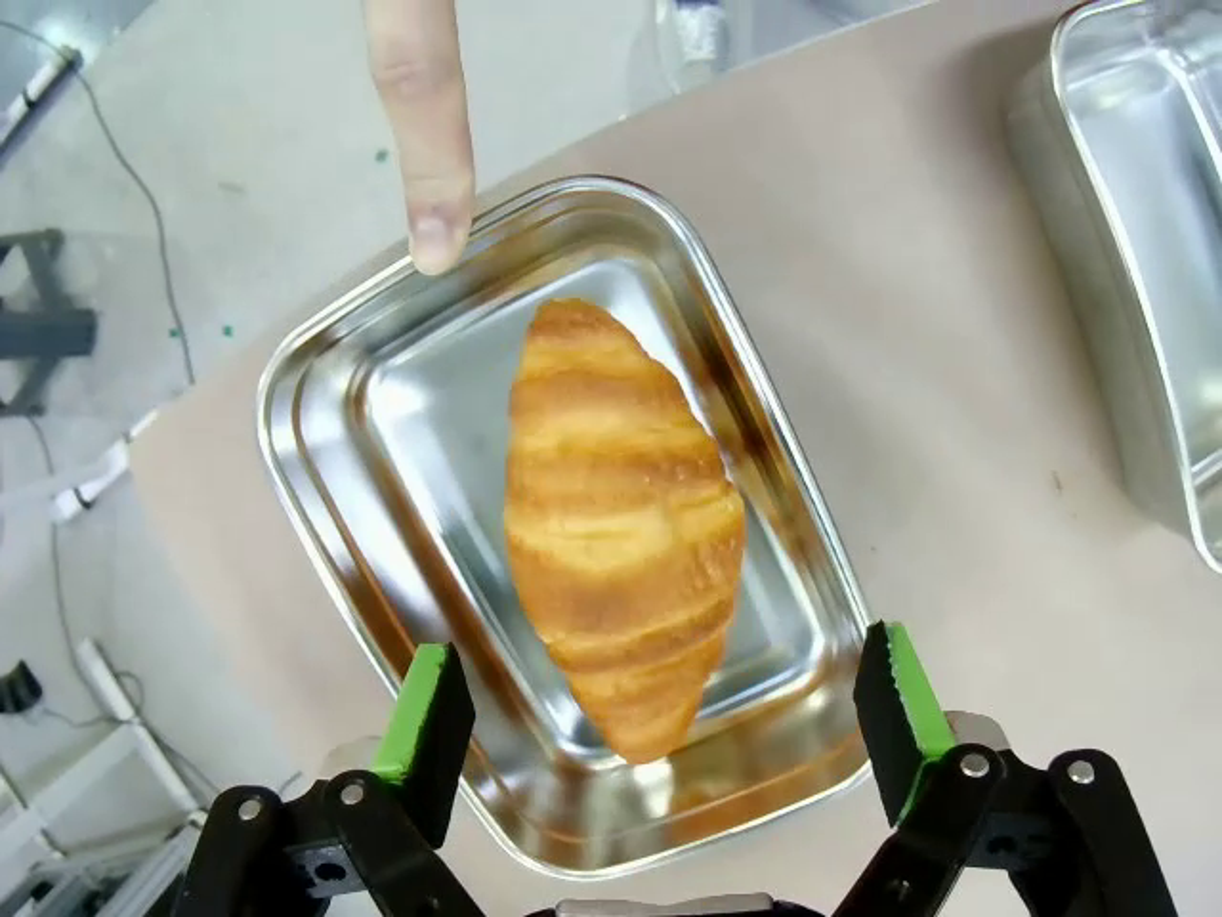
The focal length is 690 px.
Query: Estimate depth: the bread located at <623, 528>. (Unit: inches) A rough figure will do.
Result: 7 inches
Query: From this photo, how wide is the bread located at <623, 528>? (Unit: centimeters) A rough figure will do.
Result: 7 centimeters
